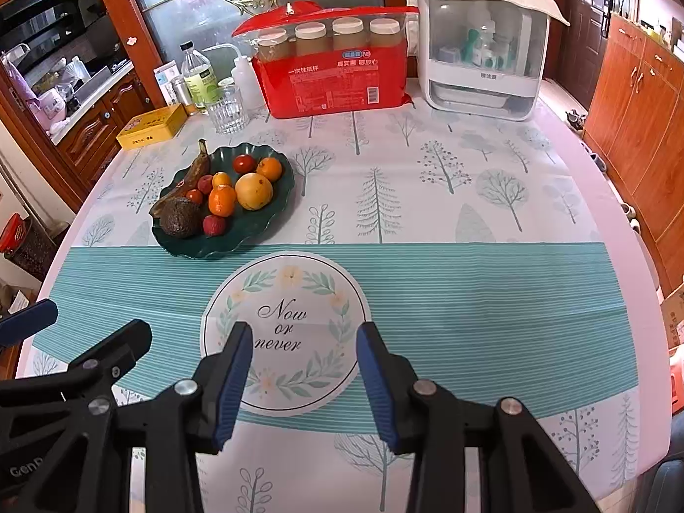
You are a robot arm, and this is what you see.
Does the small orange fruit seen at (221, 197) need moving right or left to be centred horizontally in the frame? Right.
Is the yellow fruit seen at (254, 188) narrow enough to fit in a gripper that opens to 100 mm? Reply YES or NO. YES.
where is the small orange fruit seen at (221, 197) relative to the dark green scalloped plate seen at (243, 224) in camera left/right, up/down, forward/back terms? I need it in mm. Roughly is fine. Left 26 mm; up 35 mm; back 27 mm.
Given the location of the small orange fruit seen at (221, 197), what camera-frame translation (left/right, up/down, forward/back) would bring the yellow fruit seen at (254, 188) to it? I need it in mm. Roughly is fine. Left 45 mm; down 13 mm; back 7 mm.
